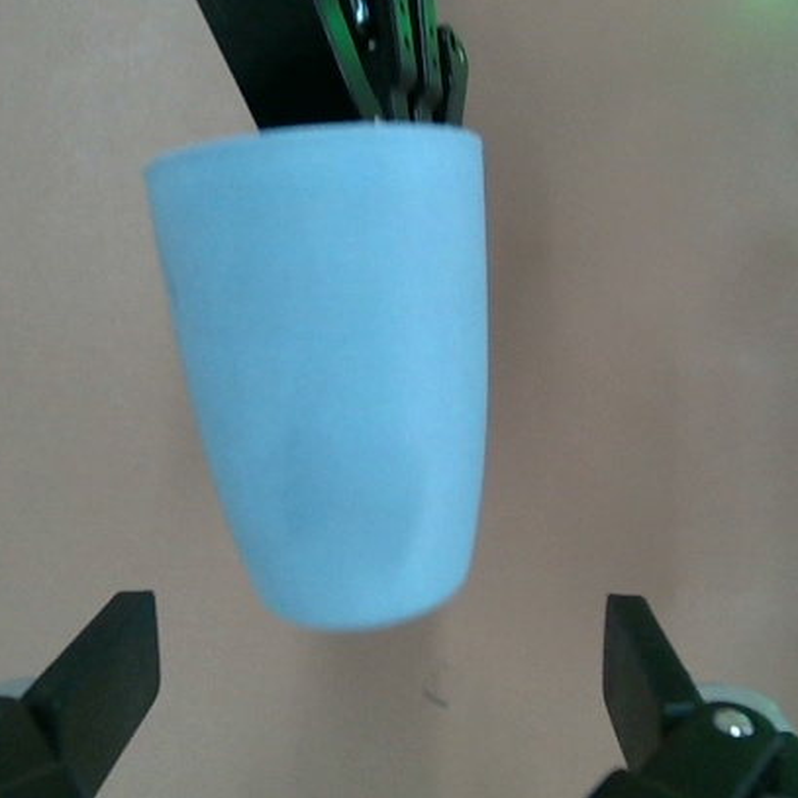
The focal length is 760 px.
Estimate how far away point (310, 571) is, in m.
0.17
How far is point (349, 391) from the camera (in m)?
0.17
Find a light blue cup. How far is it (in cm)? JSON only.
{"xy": [324, 248], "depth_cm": 16.0}
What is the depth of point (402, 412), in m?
0.17
